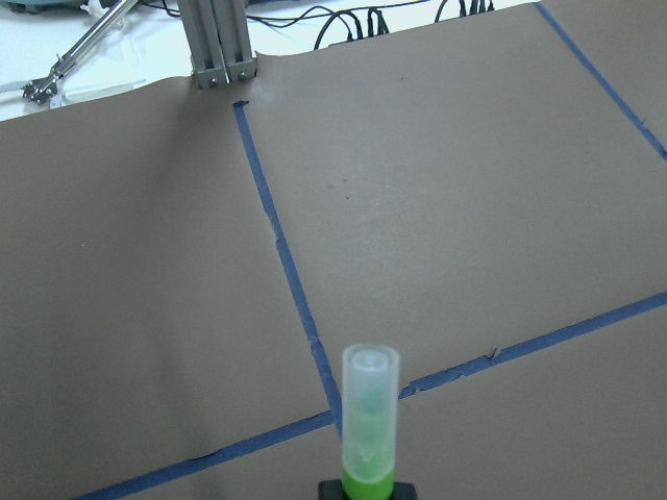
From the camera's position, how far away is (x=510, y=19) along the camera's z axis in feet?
1.960

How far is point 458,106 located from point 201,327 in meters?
0.350

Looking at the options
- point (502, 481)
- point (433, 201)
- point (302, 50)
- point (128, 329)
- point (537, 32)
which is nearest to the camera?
point (502, 481)

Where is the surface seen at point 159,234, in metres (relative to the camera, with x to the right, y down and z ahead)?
(-0.159, -0.016, 0.442)

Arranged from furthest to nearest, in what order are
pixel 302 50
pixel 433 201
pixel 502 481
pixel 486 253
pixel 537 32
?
pixel 302 50 > pixel 537 32 > pixel 433 201 > pixel 486 253 > pixel 502 481

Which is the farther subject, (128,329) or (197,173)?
(197,173)

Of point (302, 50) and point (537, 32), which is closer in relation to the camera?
point (537, 32)

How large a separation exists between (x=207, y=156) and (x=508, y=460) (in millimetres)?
380

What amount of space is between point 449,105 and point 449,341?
0.880ft

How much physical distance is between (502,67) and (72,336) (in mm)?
520

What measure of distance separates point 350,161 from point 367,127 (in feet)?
0.163

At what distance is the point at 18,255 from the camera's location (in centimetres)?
43.2

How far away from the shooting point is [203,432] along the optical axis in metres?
0.357

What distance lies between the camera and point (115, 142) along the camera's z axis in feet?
1.634

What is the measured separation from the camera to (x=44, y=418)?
36.1 centimetres

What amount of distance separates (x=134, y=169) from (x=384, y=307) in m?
0.282

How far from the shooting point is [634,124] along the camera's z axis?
1.675 feet

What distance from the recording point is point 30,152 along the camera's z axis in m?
0.492

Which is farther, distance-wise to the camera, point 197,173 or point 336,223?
point 197,173

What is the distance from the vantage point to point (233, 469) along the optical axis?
34.4 centimetres

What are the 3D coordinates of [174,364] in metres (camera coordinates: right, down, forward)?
(-0.126, 0.088, 0.382)

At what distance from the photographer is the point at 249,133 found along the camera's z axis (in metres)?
0.504

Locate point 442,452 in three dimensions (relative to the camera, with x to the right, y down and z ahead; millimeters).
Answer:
(78, 144, 350)
